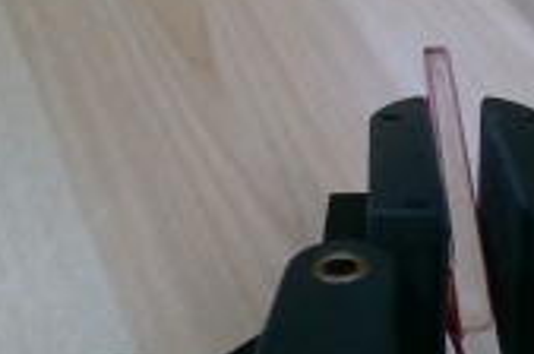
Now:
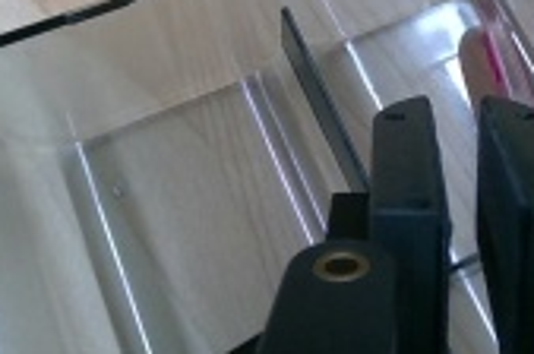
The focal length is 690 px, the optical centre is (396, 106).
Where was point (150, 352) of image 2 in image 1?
out of view
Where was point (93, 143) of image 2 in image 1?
out of view
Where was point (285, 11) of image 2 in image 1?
out of view
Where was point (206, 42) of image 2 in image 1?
out of view
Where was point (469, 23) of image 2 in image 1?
out of view
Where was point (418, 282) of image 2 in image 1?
on the gripper
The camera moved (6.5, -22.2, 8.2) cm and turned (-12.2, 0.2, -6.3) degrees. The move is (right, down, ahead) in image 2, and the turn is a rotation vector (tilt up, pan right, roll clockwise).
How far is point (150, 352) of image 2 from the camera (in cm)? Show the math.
Match in image 1: out of view, so can't triangulate
Depth ≈ 13.7 cm
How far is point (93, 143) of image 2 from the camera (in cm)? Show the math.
Match in image 1: out of view, so can't triangulate
Depth ≈ 15.0 cm
